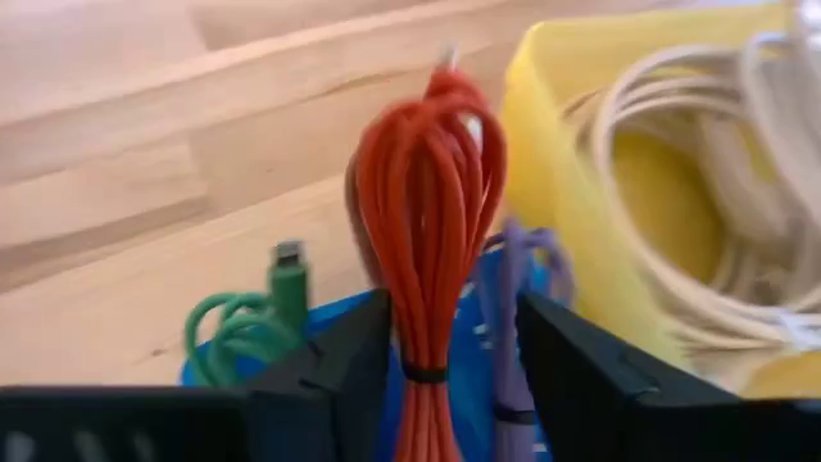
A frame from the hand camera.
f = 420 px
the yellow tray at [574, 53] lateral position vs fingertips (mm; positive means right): 61
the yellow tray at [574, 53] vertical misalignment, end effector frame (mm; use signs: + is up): 69
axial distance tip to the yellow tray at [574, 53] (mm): 104
